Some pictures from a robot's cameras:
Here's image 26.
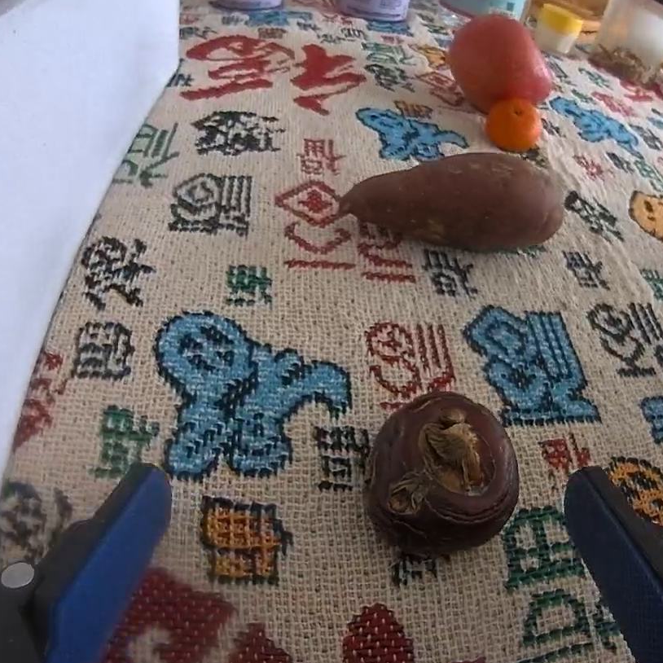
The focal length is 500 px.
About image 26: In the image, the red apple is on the right.
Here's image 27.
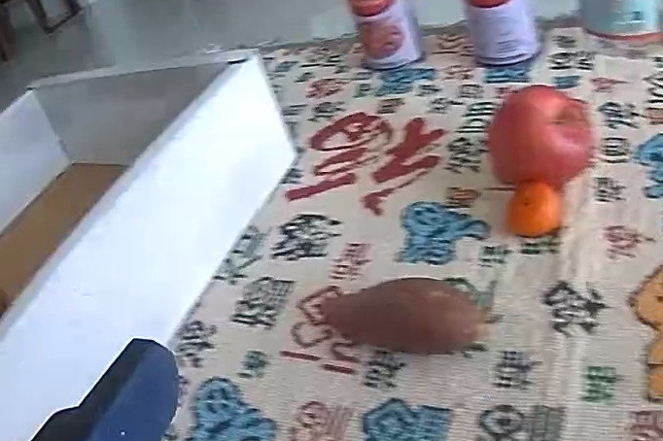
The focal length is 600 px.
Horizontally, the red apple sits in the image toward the right.
